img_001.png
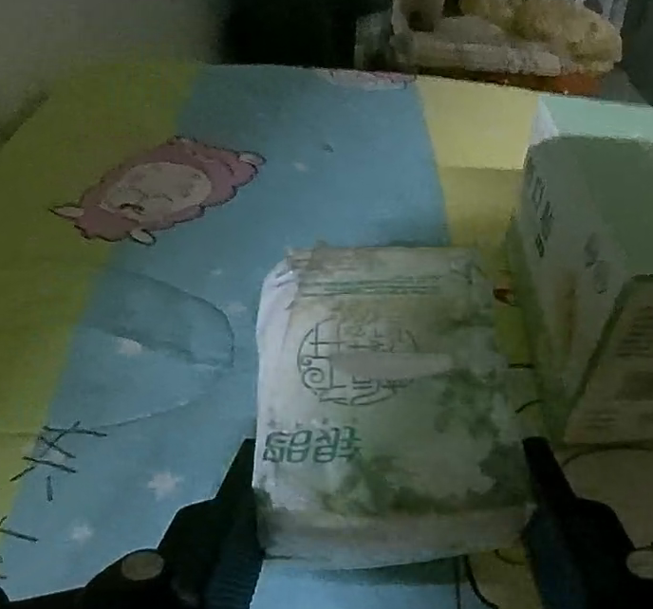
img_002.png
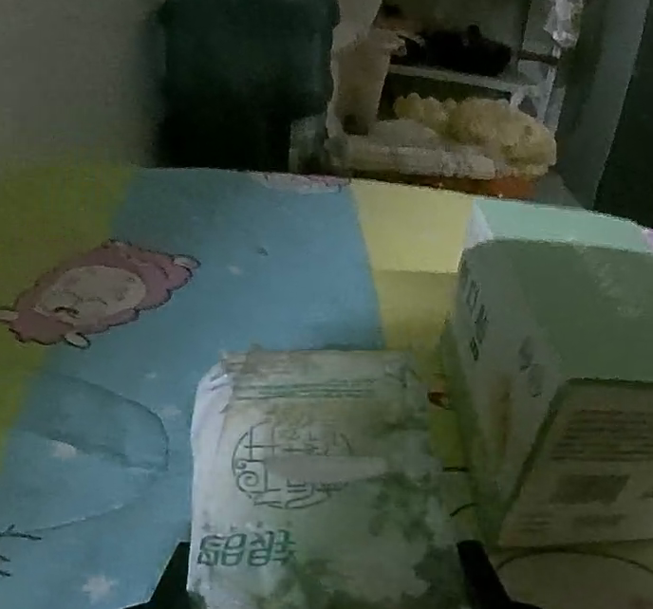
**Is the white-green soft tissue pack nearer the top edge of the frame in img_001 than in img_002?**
yes

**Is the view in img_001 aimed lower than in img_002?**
yes

